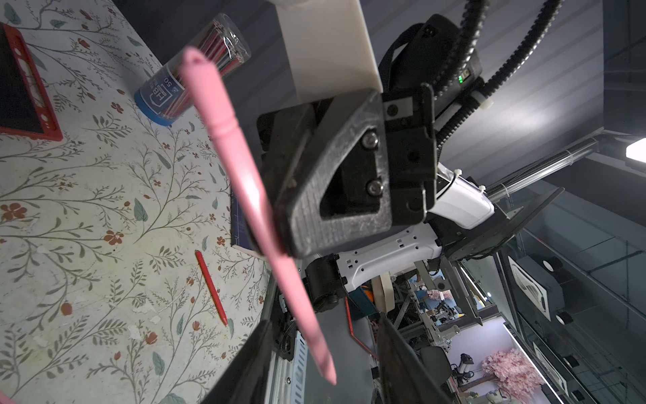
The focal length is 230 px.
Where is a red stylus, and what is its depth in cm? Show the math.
Pixel: (198, 254)
Opposite edges: (196, 250), (226, 325)
Span in pixels = sqrt((226 - 196)^2 + (325 - 250)^2) = 81 px
Physical span ≈ 11.5 cm
Depth = focal length * physical span / span in pixels = 230 * 11.5 / 81 = 32.7 cm
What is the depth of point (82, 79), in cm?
31.7
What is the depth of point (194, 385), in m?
0.264
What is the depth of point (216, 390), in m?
0.061
